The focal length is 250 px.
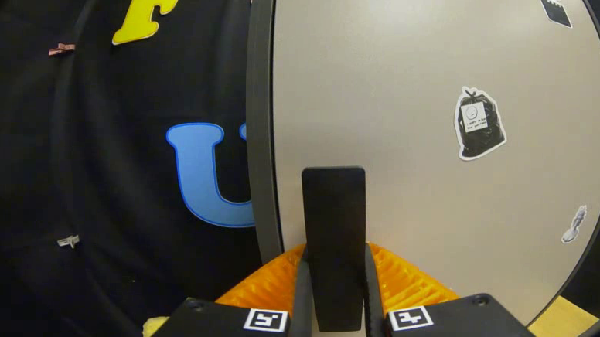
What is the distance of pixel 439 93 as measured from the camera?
12.3cm

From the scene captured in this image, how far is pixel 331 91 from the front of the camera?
132 millimetres

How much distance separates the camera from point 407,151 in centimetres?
13.3

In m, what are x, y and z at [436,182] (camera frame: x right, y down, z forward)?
(0.080, 0.011, 0.134)

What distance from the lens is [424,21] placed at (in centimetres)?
11.4

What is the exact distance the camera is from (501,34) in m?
0.106

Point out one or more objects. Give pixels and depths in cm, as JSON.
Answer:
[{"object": "handle", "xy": [333, 236], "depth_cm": 11.8}]

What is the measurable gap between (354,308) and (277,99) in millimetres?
144

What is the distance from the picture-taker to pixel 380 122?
13.2 cm

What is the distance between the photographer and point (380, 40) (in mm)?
122

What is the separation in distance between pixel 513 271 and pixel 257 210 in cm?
21.5

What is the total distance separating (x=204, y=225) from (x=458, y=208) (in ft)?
1.687

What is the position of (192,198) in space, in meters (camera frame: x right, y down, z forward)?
(-0.234, 0.078, 0.513)

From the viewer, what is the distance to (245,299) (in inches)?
3.73

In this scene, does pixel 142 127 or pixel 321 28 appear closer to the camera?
pixel 321 28

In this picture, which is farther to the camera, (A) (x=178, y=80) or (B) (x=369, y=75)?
(A) (x=178, y=80)

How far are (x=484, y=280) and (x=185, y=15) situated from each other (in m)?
0.740
